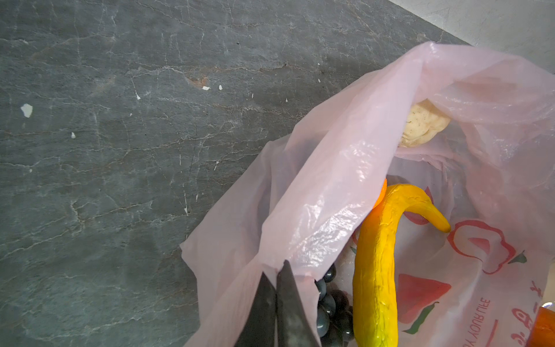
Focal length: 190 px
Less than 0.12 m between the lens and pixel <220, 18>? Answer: no
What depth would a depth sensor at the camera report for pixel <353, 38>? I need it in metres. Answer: 0.292 m
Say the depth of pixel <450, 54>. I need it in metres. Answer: 0.132 m
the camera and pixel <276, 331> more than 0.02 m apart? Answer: yes
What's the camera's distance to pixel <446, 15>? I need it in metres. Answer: 0.402 m
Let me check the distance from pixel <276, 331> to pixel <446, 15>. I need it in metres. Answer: 0.595 m
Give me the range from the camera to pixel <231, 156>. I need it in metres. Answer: 0.185 m
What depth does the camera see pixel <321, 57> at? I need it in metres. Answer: 0.259 m
